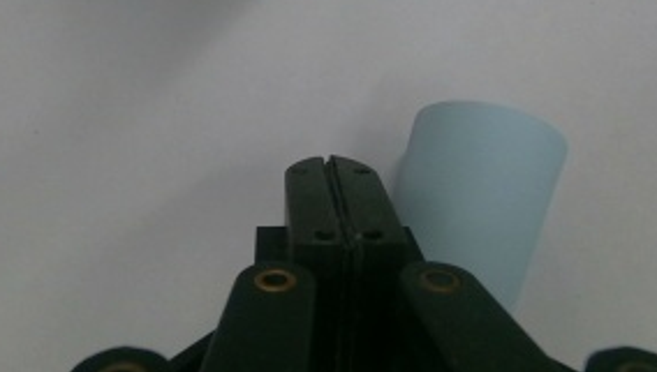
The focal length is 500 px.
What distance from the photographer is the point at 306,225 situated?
0.075m

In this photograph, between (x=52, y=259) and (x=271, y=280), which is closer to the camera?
(x=271, y=280)

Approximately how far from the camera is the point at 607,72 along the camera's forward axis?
13.4cm

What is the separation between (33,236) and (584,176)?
0.131 meters

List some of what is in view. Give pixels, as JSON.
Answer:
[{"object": "pale blue paper roll", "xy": [480, 199]}]

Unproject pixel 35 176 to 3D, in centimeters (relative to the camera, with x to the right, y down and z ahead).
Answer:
(-7.1, -0.2, 11.4)

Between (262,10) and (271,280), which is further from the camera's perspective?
(262,10)

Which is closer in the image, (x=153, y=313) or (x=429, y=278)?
(x=429, y=278)

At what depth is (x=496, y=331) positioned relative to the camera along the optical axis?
57 mm

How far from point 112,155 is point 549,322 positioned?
0.108 metres

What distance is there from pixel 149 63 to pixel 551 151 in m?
0.101

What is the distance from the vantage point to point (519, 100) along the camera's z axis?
130 millimetres

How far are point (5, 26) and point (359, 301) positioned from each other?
4.62 inches

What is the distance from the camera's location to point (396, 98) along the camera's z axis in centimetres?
12.7

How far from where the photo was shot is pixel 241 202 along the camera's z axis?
4.61 inches

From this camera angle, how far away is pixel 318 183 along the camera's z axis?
88 mm

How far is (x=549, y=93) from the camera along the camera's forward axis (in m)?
0.131

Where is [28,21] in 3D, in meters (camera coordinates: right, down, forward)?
(-0.079, -0.043, 0.123)
